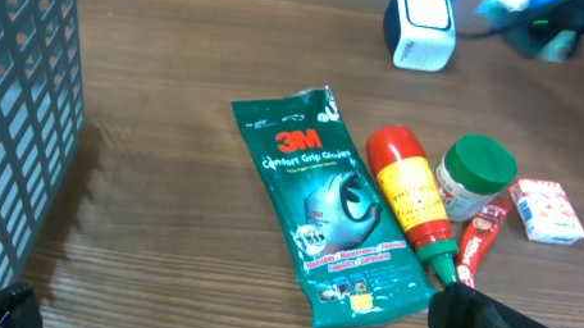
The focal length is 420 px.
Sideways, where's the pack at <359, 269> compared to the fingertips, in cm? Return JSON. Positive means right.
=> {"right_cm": 11.2}
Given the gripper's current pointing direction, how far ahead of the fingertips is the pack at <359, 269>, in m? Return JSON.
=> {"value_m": 0.240}
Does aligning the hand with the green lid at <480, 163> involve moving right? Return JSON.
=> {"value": true}
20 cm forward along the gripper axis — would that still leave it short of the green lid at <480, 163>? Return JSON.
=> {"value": true}
